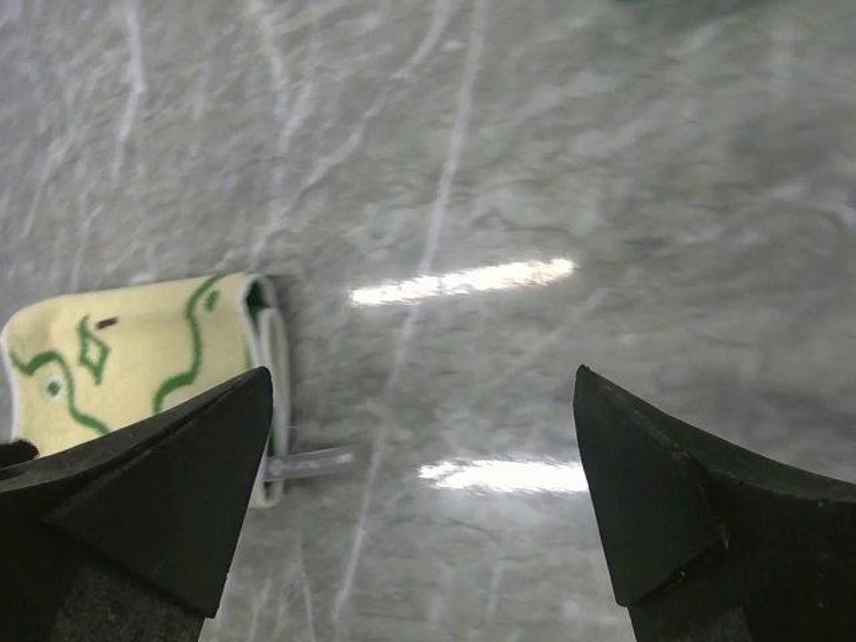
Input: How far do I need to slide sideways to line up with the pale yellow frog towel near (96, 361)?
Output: Left by 0.226 m
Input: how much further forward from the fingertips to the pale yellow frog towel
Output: Approx. 0.119 m
